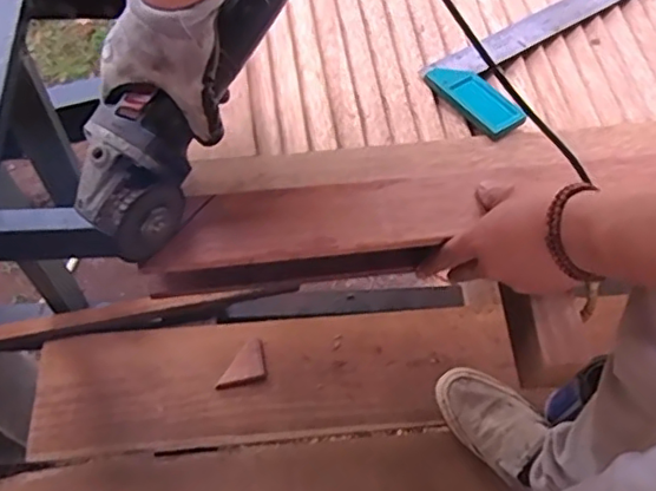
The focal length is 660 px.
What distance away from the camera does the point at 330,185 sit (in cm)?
55.5

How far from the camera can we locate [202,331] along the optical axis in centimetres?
101.8

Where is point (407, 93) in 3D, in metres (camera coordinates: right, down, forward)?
(0.077, -0.147, 0.642)

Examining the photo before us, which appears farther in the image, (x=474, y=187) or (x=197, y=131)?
(x=474, y=187)

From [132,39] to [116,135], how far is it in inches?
2.68

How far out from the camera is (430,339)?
1.033 m

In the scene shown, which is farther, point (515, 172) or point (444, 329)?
point (444, 329)

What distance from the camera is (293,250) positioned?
1.729ft

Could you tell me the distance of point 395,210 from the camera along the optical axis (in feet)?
1.789

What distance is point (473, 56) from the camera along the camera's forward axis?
0.655m

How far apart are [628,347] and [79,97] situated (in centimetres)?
145.7

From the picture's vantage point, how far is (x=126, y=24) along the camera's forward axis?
453 millimetres

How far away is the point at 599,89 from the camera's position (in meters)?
0.659

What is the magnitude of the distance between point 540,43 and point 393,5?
160mm

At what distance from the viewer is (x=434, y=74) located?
0.642m

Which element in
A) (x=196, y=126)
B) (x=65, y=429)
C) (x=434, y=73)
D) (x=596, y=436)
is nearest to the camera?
(x=196, y=126)

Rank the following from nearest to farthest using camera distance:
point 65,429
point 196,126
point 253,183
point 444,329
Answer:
point 196,126, point 253,183, point 65,429, point 444,329

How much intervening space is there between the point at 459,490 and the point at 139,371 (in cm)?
49.2

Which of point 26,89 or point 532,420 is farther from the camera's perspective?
point 532,420

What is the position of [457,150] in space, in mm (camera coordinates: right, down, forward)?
(116, -86, 594)

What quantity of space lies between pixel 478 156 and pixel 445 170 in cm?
3.8

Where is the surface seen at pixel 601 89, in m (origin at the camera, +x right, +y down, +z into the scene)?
(0.273, -0.156, 0.660)

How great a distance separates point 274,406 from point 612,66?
62.8 centimetres
